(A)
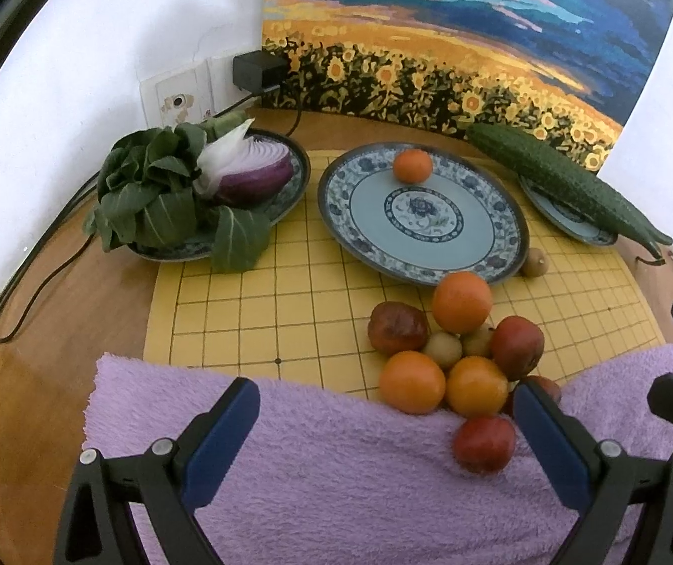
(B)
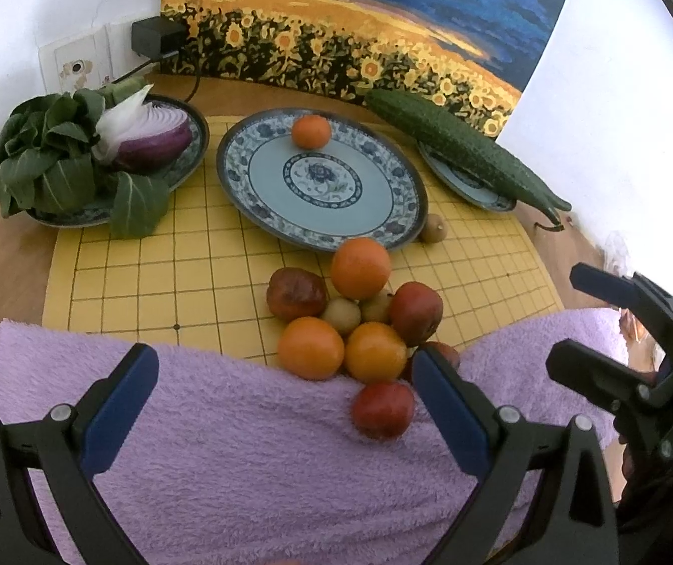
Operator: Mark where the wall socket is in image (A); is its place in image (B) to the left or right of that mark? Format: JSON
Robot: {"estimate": "left"}
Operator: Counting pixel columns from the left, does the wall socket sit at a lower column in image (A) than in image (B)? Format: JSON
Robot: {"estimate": "no"}
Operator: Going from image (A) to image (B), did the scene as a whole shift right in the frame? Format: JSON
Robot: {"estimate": "no"}
